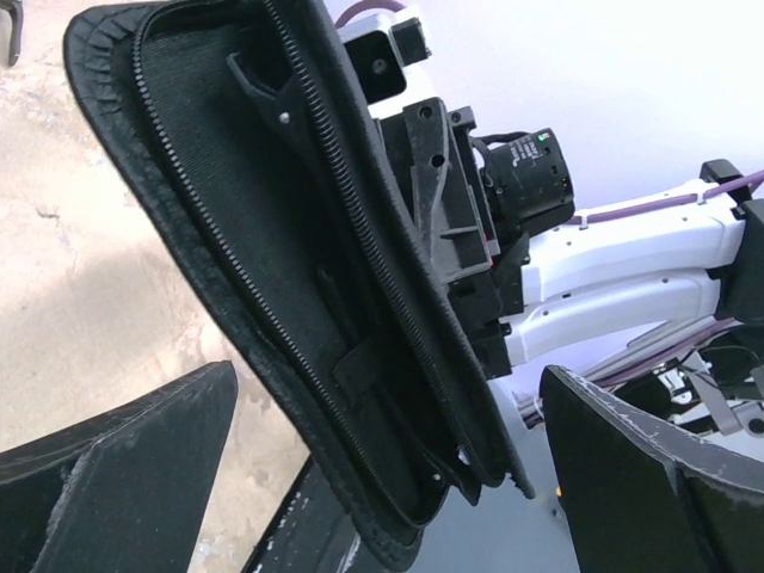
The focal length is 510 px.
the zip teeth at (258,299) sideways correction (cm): left: 3.3
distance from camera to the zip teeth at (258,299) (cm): 13.6
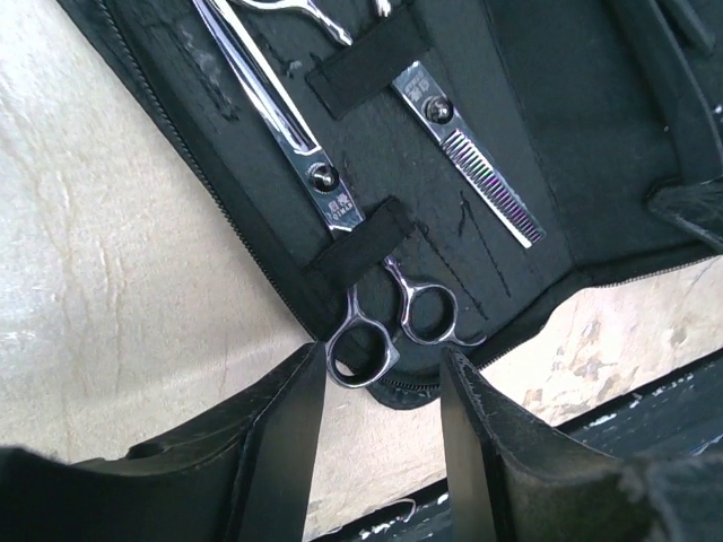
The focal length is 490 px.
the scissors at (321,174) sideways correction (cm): left: 1.9
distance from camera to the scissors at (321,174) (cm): 15.2
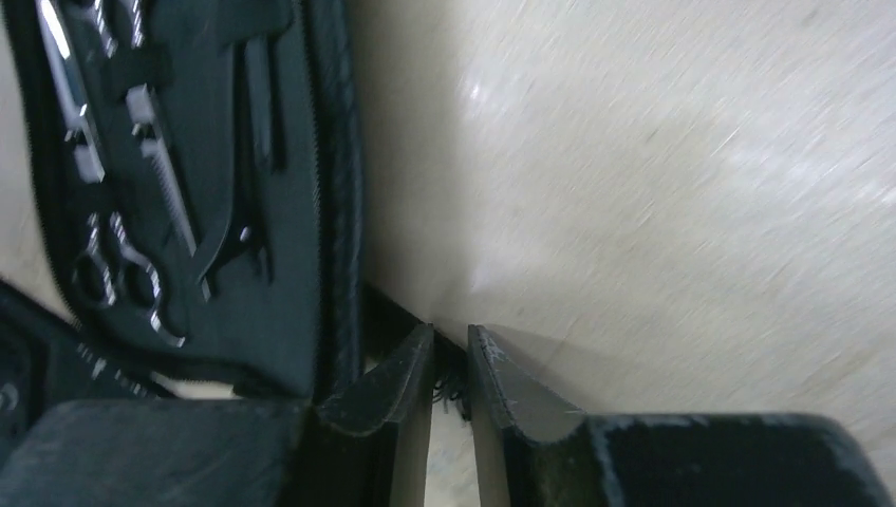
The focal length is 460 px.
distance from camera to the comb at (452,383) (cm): 15.6
